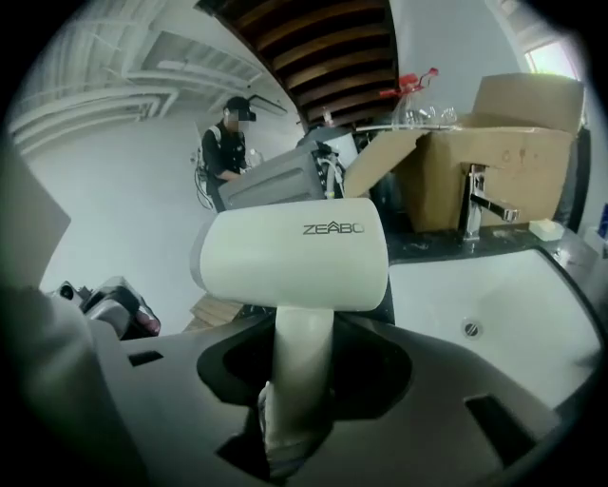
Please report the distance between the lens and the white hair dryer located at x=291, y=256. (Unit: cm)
7.4 centimetres, roughly.
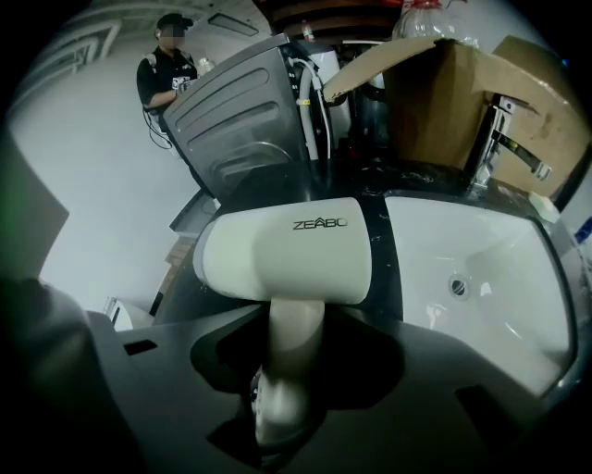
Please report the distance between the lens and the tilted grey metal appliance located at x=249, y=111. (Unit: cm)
31.3 centimetres, roughly.
